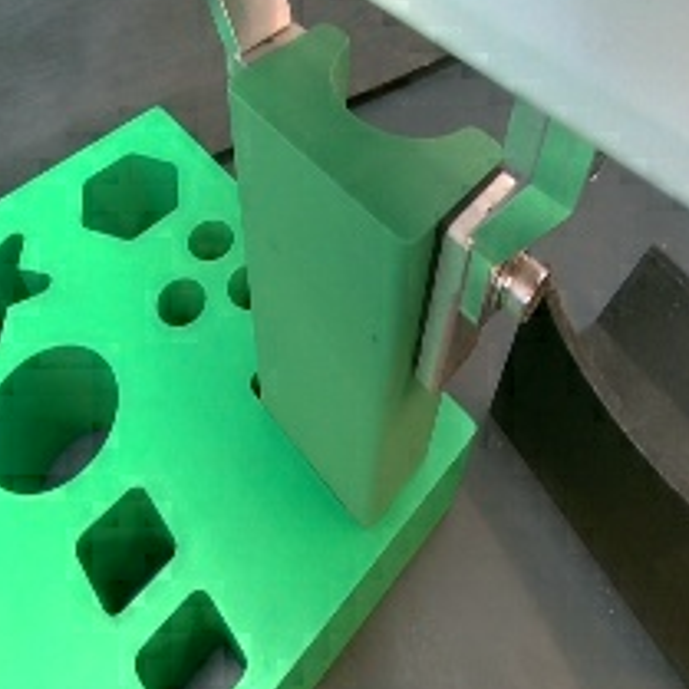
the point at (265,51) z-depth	13.8 centimeters
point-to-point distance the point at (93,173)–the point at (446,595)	23.7 centimeters
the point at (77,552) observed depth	17.3 centimeters
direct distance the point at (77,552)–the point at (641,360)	27.1 centimeters
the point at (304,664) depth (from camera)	16.9 centimeters
